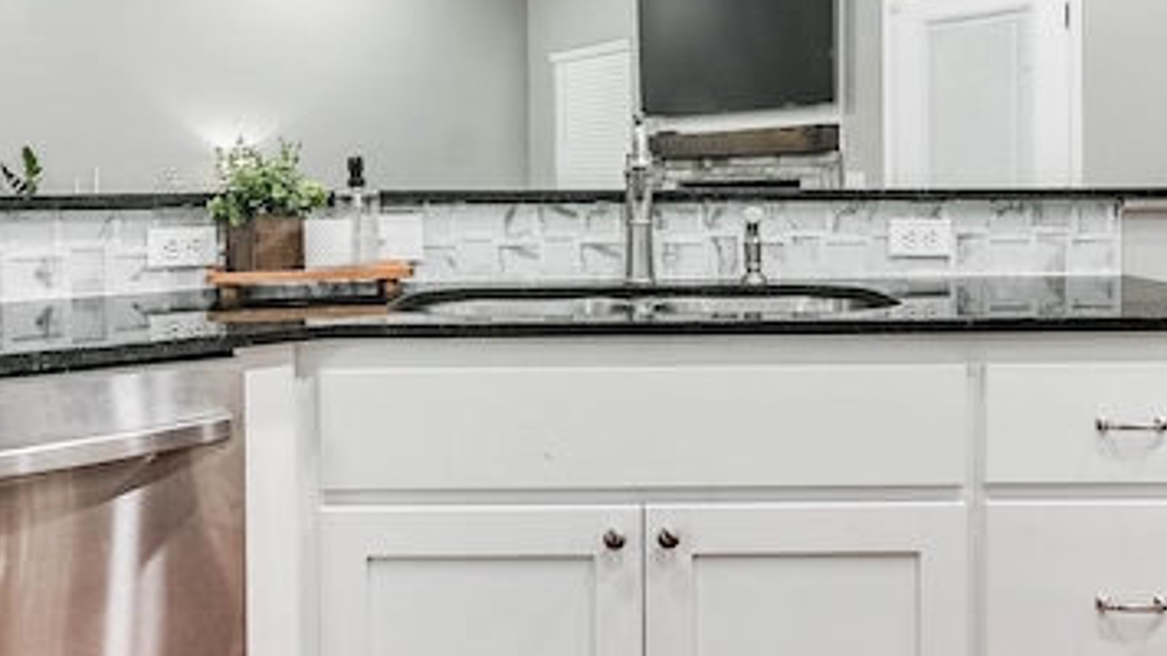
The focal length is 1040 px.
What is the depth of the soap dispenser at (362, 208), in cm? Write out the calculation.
Endpoints: (358, 154), (368, 262)
Actual size: about 17.7 cm
Size in pixels = sqrt((368 - 358)^2 + (262 - 154)^2) = 108 px
Depth = focal length * actual size / size in pixels = 1040 * 17.7 / 108 = 170.4 cm
